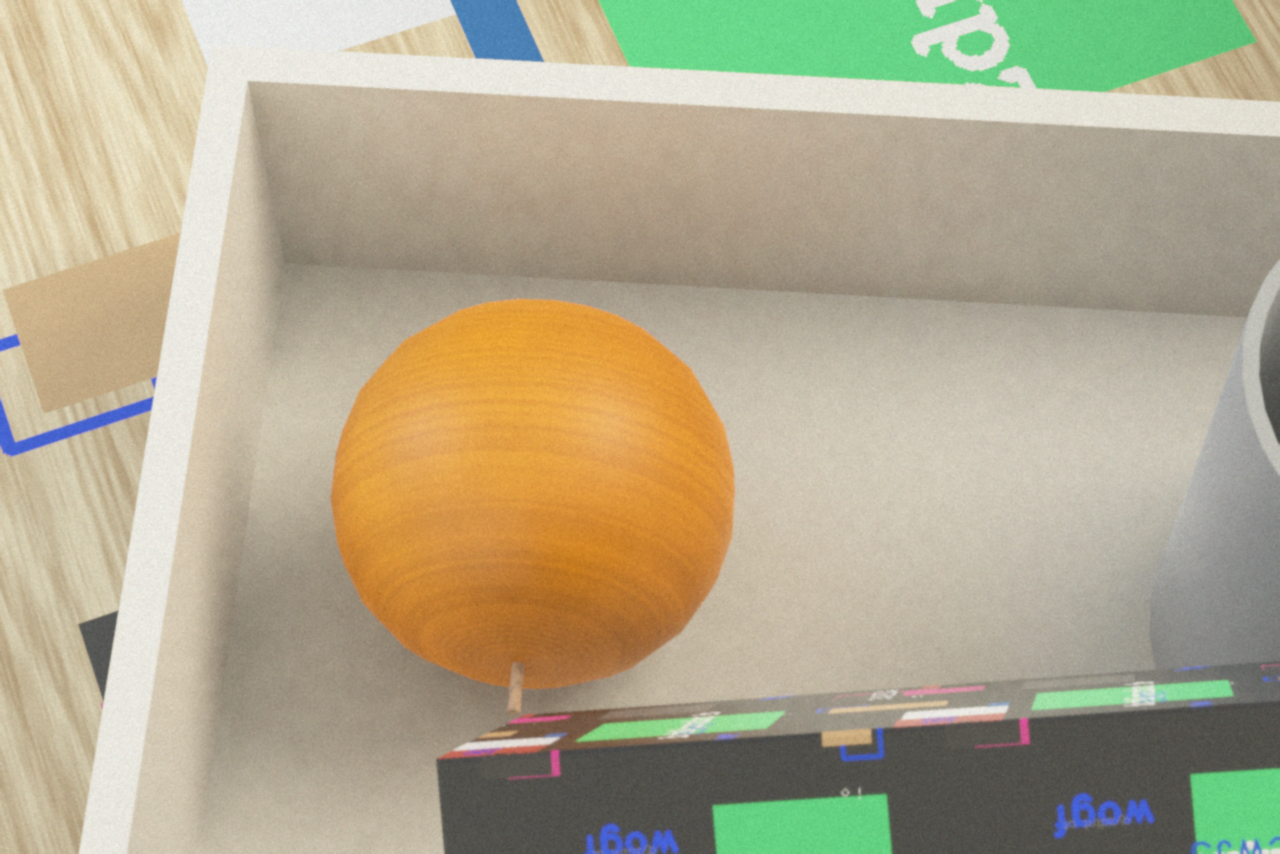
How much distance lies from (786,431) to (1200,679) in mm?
171

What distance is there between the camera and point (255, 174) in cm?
62.6

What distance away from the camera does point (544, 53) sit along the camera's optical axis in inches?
27.72

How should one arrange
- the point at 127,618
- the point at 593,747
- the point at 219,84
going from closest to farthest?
1. the point at 593,747
2. the point at 127,618
3. the point at 219,84

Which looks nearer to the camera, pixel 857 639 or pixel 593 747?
pixel 593 747

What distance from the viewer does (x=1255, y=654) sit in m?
0.570

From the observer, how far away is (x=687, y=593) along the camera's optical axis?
22.86 inches

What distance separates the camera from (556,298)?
0.668m

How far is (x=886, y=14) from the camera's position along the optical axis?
2.328 feet

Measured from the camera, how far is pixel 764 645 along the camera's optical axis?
628mm

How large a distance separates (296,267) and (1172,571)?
0.688ft

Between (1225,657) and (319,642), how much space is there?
0.189 metres

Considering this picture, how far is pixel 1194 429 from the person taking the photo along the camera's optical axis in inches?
25.69

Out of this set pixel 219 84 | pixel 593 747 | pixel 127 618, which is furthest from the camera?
pixel 219 84

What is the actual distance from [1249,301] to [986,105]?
0.092m

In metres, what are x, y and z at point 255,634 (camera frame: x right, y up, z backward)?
(-0.082, -0.044, -0.629)

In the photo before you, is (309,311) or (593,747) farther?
(309,311)

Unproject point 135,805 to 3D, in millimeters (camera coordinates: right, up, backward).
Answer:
(-91, -68, -535)

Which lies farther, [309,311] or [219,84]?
[309,311]

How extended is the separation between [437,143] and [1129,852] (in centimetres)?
24.2

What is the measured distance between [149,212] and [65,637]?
0.108 meters

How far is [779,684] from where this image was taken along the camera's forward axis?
62.3 centimetres

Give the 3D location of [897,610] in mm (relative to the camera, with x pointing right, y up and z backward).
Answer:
(55, -39, -632)
